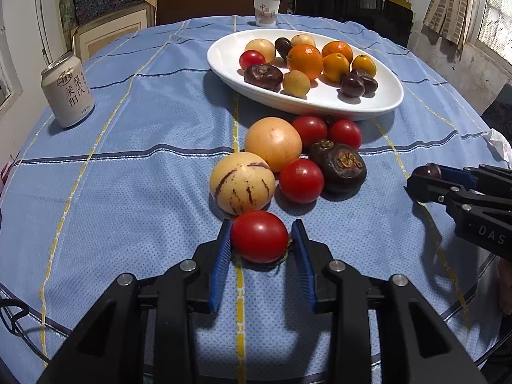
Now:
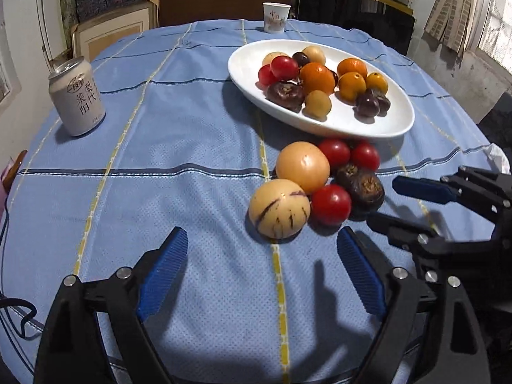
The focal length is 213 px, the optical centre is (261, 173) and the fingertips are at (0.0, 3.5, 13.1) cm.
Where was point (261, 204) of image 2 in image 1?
[218, 176]
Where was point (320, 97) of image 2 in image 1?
[296, 76]
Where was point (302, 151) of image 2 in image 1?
[270, 126]
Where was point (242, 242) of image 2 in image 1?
[202, 219]
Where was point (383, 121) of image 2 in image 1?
[370, 101]
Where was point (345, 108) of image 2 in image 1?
[329, 90]
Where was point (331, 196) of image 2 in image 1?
[297, 168]
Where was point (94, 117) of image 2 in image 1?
[83, 108]
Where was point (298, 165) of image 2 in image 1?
[264, 139]
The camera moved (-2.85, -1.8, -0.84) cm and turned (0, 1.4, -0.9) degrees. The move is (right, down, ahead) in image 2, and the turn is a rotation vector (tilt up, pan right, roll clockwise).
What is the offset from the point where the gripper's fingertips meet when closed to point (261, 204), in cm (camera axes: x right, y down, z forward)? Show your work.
In image 1: (218, 176)
Lens distortion: small
With the camera's turn undone = (218, 176) rotated by (0, -1.4, 0.9) degrees = (213, 175)
Disparity in x = 213 - 261 = -48 px
Pixels from centre = 213 - 261 = -48 px
Depth = (focal length × move right - pixels from centre × move ahead) / disparity = (213 × (-2.85) - (-48) × (-0.84)) / (-48) = (-607.05 - 40.32) / (-48) = -647.37 / (-48) = 13.5 cm
Right of the camera = (x - centre x) × depth / focal length = (261 - 261) × 13.5 / 213 = 0.0 cm
Down from the camera = (y - centre y) × depth / focal length = (204 - 173) × 13.5 / 213 = 2.0 cm
From the fingertips = (right, down, depth) - fingertips = (0.0, 2.0, 13.5) - (0.0, 3.5, 13.1) = (0.0, -1.5, 0.4) cm
Would closing now pinch that exact spot? maybe
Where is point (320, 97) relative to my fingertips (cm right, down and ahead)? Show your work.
In image 1: (296, 76)
Lens distortion: small
With the camera's turn undone = (296, 76) rotated by (0, -1.4, 0.9) degrees = (292, 77)
Disparity in x = 292 - 320 = -28 px
Pixels from centre = 292 - 261 = 31 px
Depth = (focal length × move right - pixels from centre × move ahead) / disparity = (213 × (-2.85) - 31 × (-0.84)) / (-28) = (-607.05 - (-26.04)) / (-28) = -581.01 / (-28) = 20.8 cm
Right of the camera ≈ 6.1 cm
Down from the camera ≈ -8.0 cm
From the fingertips = (right, down, depth) - fingertips = (6.1, -8.0, 20.8) - (0.0, 3.5, 13.1) = (6.1, -11.5, 7.7) cm
Would closing now pinch that exact spot? no
